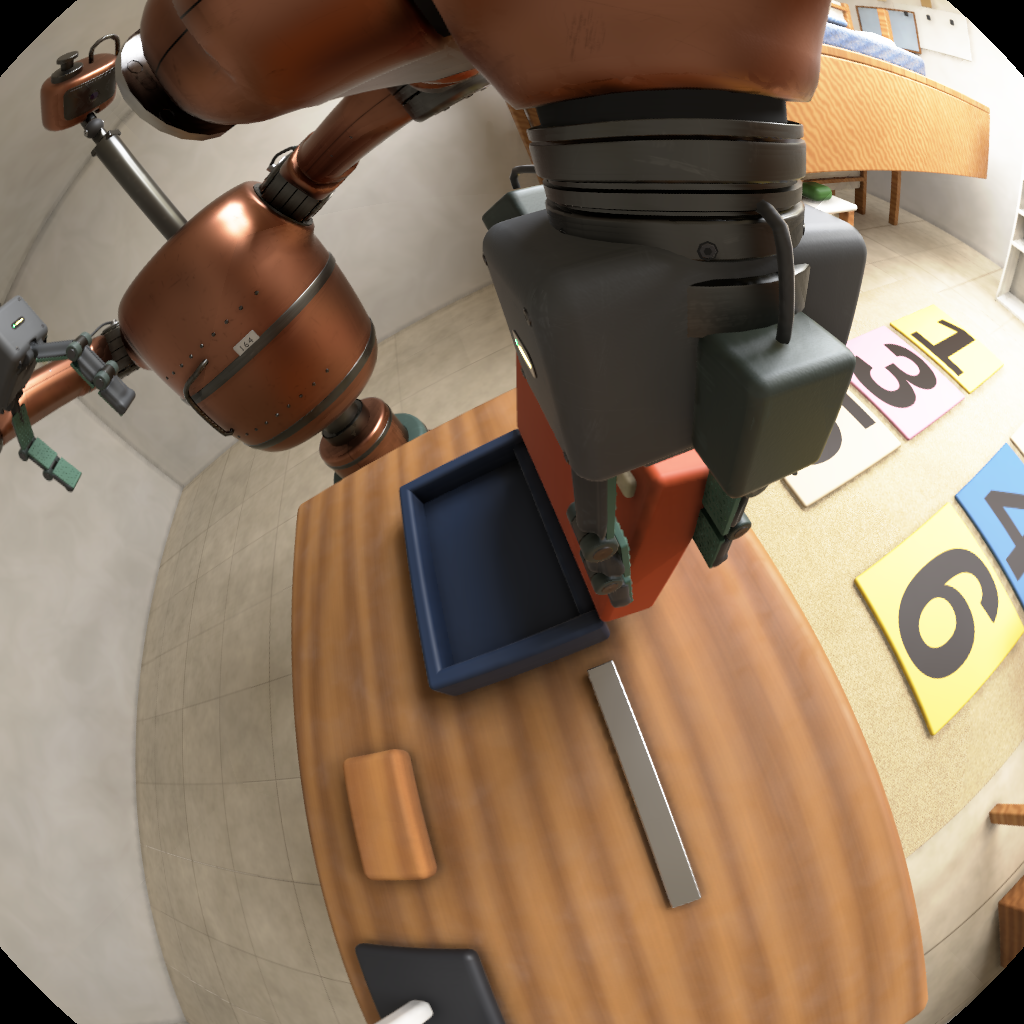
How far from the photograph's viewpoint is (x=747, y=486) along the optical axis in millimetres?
82

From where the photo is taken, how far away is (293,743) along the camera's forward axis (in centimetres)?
127.5

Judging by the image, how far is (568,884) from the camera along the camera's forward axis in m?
0.242

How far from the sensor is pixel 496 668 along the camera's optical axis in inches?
13.09

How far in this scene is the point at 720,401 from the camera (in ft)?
0.240

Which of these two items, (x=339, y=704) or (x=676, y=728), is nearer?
(x=676, y=728)

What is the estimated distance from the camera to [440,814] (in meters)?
0.313

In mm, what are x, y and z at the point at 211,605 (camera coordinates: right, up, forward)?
(-1809, -563, 1927)

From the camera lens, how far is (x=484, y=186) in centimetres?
206.7

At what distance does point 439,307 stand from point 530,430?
2.757 metres

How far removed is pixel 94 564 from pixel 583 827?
3.583m

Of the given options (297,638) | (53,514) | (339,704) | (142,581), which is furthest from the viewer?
(142,581)

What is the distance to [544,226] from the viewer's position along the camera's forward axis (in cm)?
7.9

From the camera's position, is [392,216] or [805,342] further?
[392,216]

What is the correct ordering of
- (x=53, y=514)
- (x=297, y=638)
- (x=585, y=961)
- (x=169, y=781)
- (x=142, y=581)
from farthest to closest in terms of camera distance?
(x=142, y=581) > (x=53, y=514) > (x=169, y=781) > (x=297, y=638) > (x=585, y=961)

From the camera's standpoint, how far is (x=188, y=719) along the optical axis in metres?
1.536

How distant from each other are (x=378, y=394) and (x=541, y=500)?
221.2cm

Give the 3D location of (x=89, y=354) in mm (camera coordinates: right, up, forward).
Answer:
(-351, 131, 184)

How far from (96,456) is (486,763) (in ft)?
13.048

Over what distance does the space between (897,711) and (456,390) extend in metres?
2.266

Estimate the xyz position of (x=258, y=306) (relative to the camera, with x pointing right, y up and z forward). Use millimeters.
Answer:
(-388, 314, 479)

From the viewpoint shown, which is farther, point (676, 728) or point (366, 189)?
point (366, 189)

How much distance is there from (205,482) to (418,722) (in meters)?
3.644
